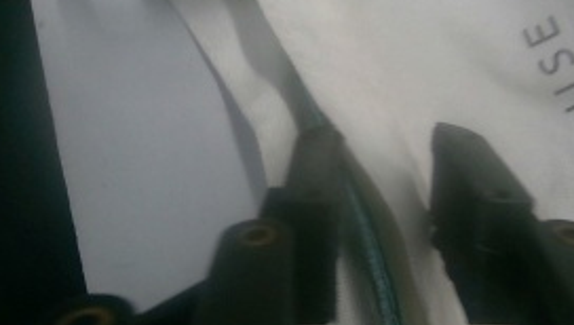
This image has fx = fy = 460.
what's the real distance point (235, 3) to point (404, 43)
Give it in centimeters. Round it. 6
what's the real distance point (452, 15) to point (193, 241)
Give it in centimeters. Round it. 11
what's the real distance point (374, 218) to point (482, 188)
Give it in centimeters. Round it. 3
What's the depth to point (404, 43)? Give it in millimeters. 130
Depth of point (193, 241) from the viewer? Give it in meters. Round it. 0.14
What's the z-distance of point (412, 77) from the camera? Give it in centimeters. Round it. 13
